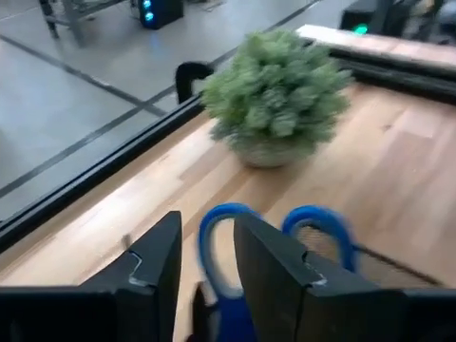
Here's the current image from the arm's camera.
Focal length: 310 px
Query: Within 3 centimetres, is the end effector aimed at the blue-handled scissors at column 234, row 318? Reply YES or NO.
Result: NO
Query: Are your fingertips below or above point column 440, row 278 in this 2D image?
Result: above
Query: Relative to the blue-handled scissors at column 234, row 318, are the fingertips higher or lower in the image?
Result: higher
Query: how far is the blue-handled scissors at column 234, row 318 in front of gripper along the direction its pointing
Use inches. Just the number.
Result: 0.8
